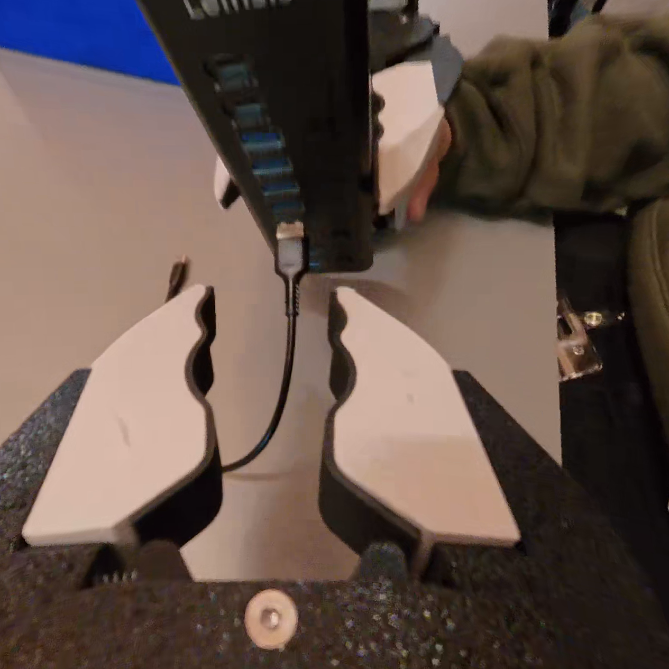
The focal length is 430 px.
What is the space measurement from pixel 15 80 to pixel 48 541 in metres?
0.463

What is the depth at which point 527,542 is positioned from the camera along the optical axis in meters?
0.066

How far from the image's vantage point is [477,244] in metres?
0.320

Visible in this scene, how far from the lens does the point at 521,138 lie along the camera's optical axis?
0.295m

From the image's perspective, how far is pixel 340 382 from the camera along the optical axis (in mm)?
105

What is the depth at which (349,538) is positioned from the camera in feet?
0.250

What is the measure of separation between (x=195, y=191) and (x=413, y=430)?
0.957 feet

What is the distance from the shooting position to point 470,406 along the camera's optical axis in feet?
0.289

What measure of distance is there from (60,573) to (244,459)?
0.173 metres

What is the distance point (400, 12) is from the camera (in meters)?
0.233

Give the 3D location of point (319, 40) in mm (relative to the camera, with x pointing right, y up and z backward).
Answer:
(-4, 67, -96)

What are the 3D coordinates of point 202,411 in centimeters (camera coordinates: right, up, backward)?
(-2.6, -1.5, -7.9)

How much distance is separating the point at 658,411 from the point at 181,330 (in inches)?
11.35

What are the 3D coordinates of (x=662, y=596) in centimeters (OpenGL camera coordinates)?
(17.6, -14.4, -26.7)

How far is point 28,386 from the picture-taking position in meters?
0.235

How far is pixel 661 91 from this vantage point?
0.302 metres
